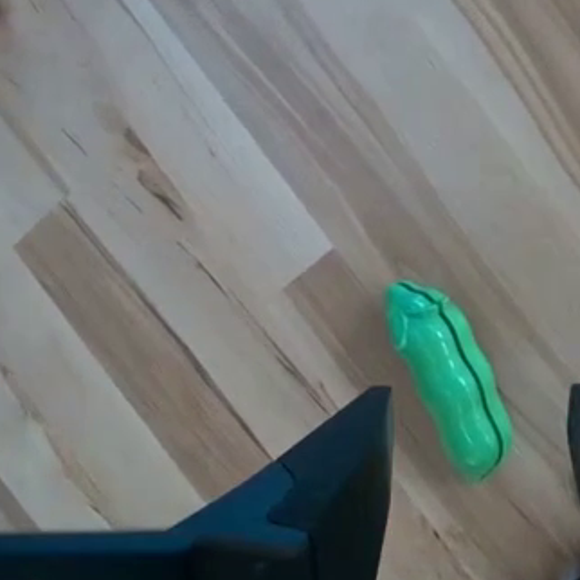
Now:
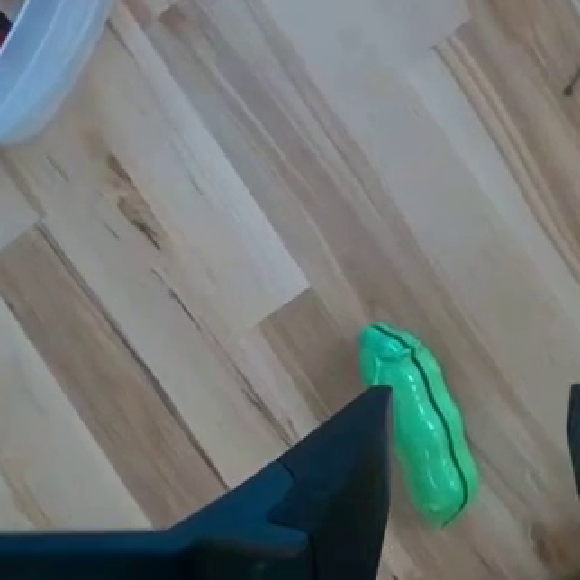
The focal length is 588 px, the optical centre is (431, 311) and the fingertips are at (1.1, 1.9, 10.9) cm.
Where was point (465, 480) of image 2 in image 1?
[500, 433]
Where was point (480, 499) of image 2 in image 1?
[515, 452]
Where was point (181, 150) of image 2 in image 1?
[195, 119]
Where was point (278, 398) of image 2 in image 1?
[309, 362]
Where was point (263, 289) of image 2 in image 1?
[287, 253]
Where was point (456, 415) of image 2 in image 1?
[488, 369]
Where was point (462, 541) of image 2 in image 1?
[500, 494]
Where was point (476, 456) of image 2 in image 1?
[509, 409]
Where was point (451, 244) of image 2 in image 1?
[473, 197]
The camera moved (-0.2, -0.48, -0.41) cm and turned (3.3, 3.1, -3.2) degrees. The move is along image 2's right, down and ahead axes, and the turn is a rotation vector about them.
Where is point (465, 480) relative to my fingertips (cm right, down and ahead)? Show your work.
In image 1: (500, 433)
Lens distortion: small
Corrected for the turn = (500, 433) rotated by (-3.3, -3.1, 3.2) degrees = (461, 471)
Parallax in y = 471 - 480 = -9 px, too small to triangulate
Depth by eye ~ 24.6 cm
Right of the camera = (x - centre x) * depth / focal length = (465 - 431) * 24.6 / 588 = 1.4 cm
Down from the camera = (y - centre y) * depth / focal length = (480 - 311) * 24.6 / 588 = 7.1 cm
Offset = (right, down, depth) - fingertips = (1.4, 7.1, 24.6) - (1.1, 1.9, 10.9) = (0.3, 5.2, 13.7) cm
Between the fingers? no
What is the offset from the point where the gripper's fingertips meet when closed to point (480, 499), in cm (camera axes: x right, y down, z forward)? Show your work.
In image 1: (515, 452)
Lens distortion: small
Corrected for the turn = (515, 452) rotated by (-3.3, -3.1, 3.2) degrees = (475, 491)
Parallax in y = 491 - 499 = -8 px, too small to triangulate
Depth by eye ~ 26.7 cm
Right of the camera = (x - centre x) * depth / focal length = (480 - 431) * 26.7 / 588 = 2.2 cm
Down from the camera = (y - centre y) * depth / focal length = (499 - 311) * 26.7 / 588 = 8.5 cm
Offset = (right, down, depth) - fingertips = (2.2, 8.5, 26.7) - (1.1, 1.9, 10.9) = (1.1, 6.6, 15.8) cm
Between the fingers? no
